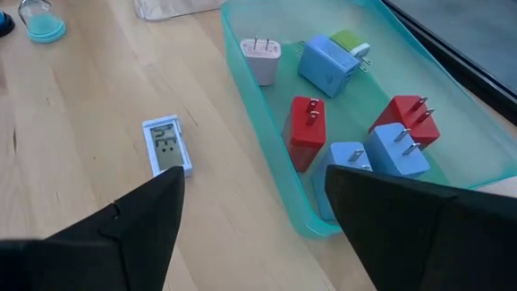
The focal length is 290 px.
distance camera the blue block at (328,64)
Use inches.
12.1

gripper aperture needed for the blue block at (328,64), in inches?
2.3

